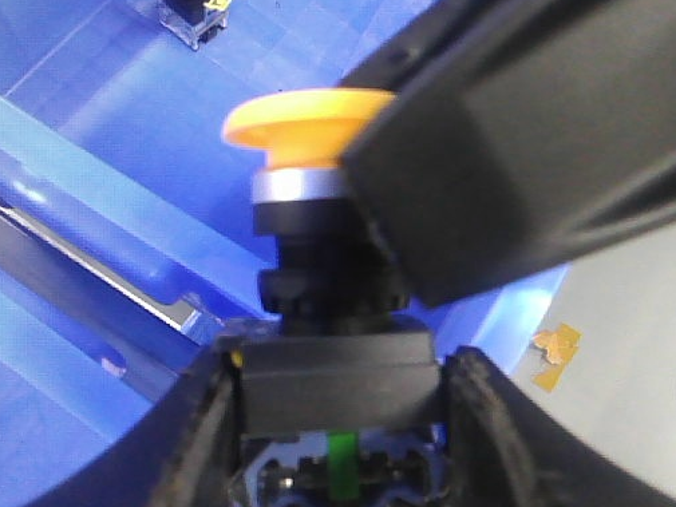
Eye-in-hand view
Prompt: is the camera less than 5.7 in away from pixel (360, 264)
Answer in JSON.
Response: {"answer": true}

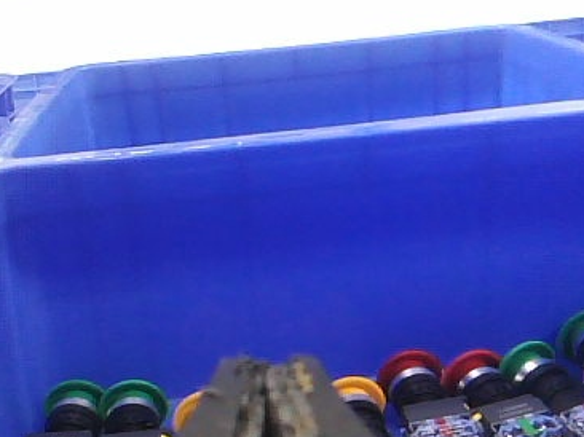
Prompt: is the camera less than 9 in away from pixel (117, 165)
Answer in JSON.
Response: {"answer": false}

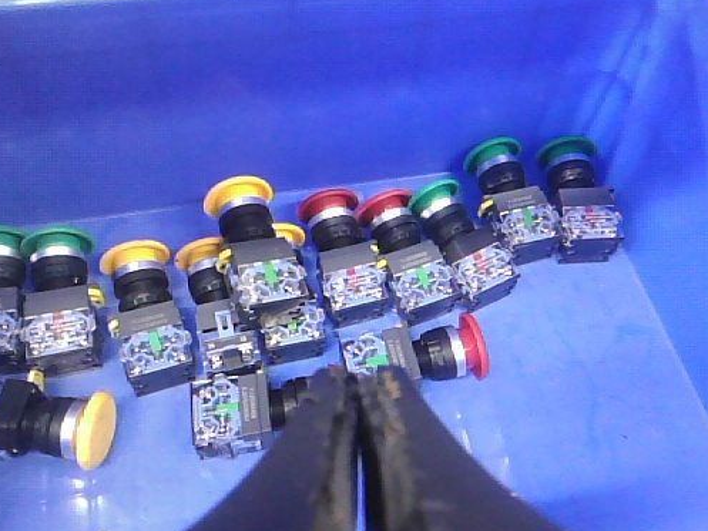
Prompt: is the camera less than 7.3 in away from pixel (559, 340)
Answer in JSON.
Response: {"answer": false}

